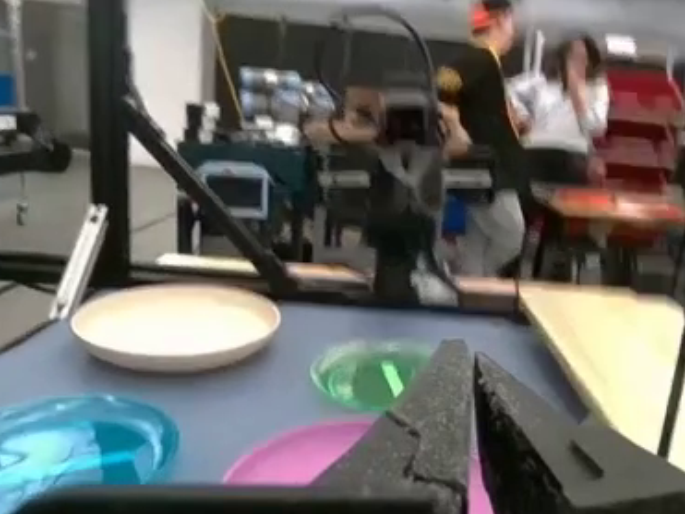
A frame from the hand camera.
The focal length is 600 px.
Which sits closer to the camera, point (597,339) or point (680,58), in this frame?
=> That's point (597,339).
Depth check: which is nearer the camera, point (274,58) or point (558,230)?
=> Point (558,230) is nearer.
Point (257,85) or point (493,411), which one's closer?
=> That's point (493,411).
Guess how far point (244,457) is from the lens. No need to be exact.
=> Close to 0.4 m.
